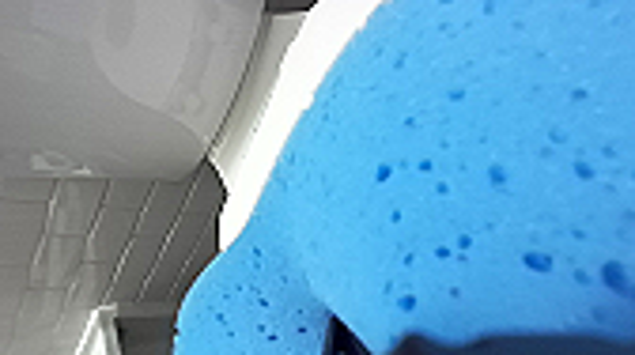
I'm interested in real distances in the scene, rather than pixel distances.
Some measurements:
Q: Say how far pixel x=119, y=281 is from pixel x=145, y=270.
A: Around 62mm.
Q: Compute the depth of pixel x=119, y=281 in camera coordinates.
A: 787mm from the camera.
Q: Pixel x=92, y=202 vs pixel x=251, y=77: is the first one nearer the camera?
A: No
Q: I'd like the distance from the camera to pixel x=103, y=239.
A: 693mm or so.
Q: Which is closer: pixel x=168, y=20, pixel x=145, y=270?
A: Looks like pixel x=168, y=20.
Q: Depth to pixel x=58, y=168, please.
A: Pixel x=58, y=168 sits about 406mm away.
